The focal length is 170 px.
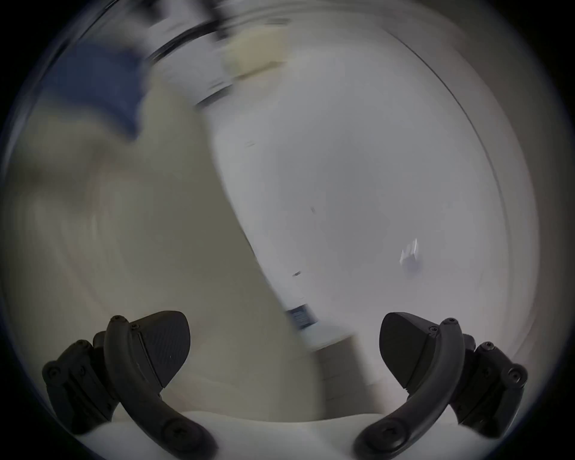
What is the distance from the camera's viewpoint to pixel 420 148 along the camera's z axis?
0.95 m

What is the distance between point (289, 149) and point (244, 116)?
47.7 centimetres

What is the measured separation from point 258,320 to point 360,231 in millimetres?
810

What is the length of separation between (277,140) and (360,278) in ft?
3.62

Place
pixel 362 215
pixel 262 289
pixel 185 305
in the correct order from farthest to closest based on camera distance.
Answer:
pixel 362 215 > pixel 262 289 > pixel 185 305

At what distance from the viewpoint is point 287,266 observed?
3.647ft

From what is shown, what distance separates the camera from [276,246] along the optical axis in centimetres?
111.0

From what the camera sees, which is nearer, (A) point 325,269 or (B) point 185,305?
(B) point 185,305

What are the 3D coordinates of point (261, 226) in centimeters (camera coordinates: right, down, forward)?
(-17.1, -2.7, 111.1)

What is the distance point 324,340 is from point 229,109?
1949mm

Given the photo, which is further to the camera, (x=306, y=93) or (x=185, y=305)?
(x=306, y=93)

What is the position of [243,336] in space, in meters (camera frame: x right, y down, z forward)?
(-0.148, 0.356, 0.491)

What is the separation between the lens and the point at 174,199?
521 millimetres

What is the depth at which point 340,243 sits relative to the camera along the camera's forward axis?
1.07 meters

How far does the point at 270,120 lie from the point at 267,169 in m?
0.40

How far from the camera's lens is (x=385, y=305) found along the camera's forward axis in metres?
1.06

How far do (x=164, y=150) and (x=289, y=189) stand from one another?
760 mm

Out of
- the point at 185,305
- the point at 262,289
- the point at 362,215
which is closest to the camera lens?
the point at 185,305

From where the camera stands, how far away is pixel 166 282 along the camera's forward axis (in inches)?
13.59

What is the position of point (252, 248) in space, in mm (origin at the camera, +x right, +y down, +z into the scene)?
(-228, 117, 1085)

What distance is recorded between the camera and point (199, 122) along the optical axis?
1103mm

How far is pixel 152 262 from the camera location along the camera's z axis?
1.088 feet
